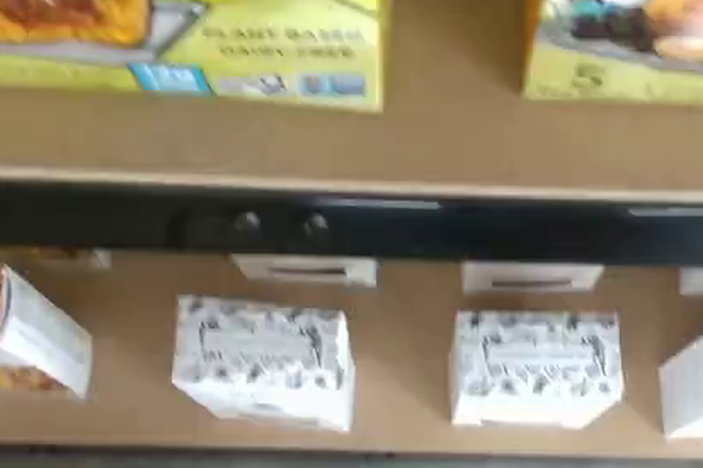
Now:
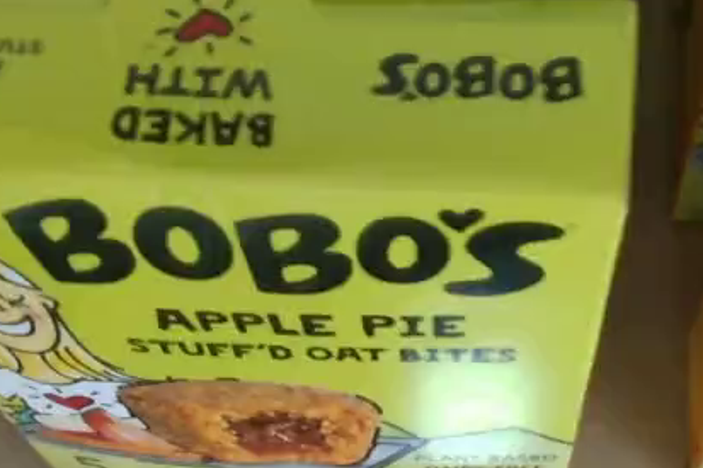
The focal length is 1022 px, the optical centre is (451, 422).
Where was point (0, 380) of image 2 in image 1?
out of view
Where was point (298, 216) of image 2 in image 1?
out of view
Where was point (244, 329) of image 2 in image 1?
out of view
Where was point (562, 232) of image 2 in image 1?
out of view
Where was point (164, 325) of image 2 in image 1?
out of view
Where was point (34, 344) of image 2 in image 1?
out of view
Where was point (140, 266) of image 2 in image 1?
out of view
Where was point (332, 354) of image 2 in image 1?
out of view
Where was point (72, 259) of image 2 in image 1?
out of view
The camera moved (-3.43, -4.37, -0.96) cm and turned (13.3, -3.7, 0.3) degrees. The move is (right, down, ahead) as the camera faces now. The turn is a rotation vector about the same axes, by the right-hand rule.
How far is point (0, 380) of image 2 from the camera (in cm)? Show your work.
Match in image 1: out of view, so can't triangulate
Depth: about 25.8 cm
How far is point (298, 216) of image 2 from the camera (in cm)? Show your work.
Match in image 1: out of view, so can't triangulate
Depth: about 18.8 cm
